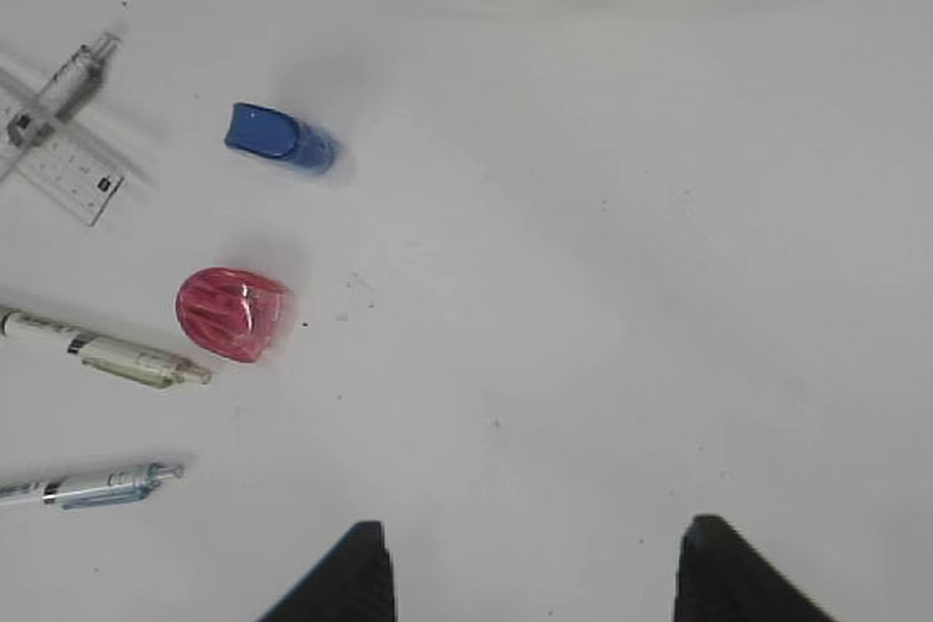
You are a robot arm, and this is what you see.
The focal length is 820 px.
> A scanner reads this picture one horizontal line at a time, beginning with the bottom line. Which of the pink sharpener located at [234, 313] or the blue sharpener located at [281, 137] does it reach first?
The pink sharpener.
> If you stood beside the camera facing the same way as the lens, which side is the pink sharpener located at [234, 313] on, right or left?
Left.
